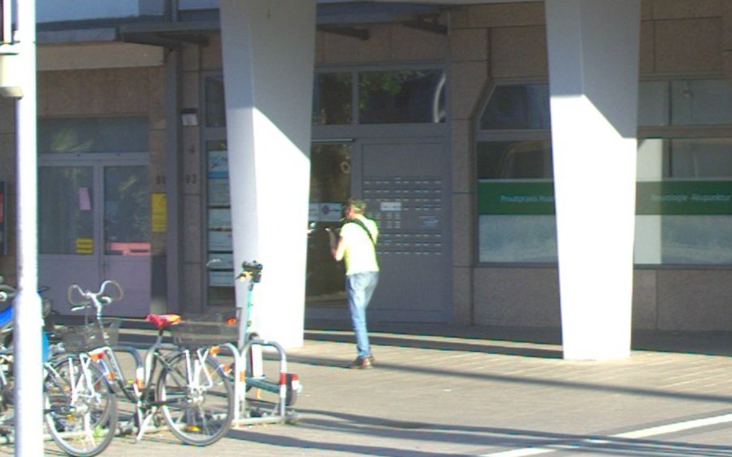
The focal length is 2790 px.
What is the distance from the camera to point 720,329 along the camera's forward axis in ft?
105

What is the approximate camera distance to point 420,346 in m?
30.2

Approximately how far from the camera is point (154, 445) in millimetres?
20489

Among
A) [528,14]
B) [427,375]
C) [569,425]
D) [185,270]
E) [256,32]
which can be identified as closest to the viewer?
[569,425]

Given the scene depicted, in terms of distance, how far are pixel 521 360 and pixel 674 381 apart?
3053mm

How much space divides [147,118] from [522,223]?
653 centimetres

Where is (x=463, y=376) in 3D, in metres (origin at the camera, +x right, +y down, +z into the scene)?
(0.94, 1.42, 26.91)

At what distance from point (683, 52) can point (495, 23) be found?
2.67 meters

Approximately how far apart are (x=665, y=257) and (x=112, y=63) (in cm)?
883

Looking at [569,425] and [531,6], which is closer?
[569,425]

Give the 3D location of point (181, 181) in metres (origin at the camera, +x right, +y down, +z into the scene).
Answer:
(-2.46, -0.63, 37.40)

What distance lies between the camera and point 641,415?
2273cm

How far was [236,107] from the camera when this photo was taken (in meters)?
37.0

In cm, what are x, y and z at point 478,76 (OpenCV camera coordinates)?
(139, -186, 3429)

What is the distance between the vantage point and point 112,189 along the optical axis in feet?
127

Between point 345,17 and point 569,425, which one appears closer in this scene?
point 569,425

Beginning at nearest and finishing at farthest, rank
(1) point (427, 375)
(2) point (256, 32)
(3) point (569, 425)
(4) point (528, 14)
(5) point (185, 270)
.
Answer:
(3) point (569, 425) → (1) point (427, 375) → (2) point (256, 32) → (4) point (528, 14) → (5) point (185, 270)

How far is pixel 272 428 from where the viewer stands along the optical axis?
879 inches

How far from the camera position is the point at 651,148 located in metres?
28.8

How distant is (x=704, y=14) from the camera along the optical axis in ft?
107

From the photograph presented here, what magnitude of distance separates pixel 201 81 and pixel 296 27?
6312mm

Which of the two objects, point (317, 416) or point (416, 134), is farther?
point (416, 134)

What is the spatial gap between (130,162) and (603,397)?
15185 millimetres
